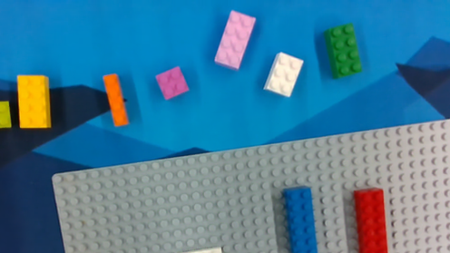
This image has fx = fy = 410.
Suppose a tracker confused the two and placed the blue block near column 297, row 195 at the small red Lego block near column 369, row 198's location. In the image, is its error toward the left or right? Right.
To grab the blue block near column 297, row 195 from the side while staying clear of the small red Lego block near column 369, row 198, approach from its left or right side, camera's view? Left.
